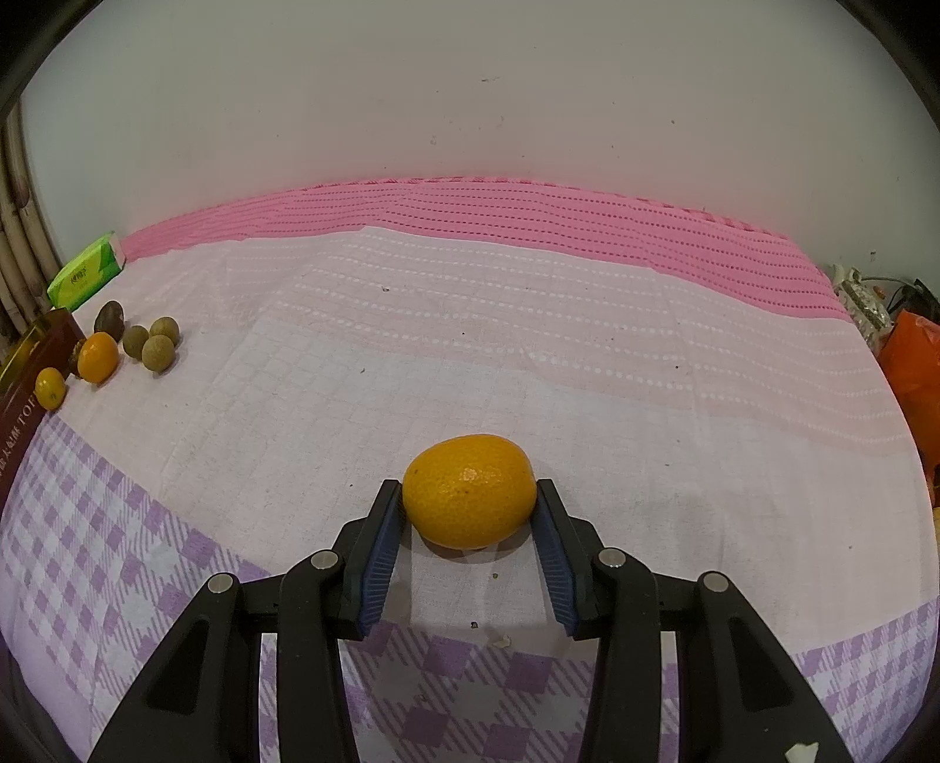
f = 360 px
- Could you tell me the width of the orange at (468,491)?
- roughly 0.040 meters
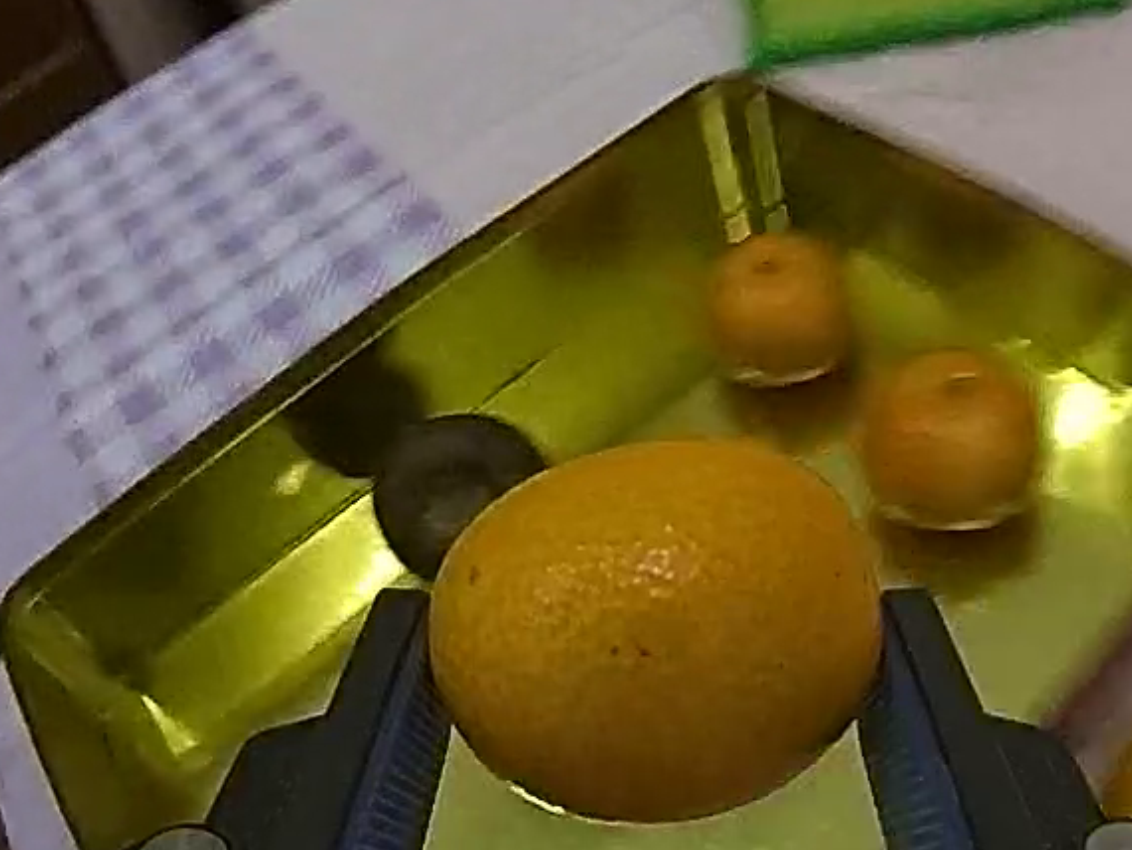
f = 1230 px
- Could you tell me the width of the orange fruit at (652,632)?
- roughly 0.040 meters
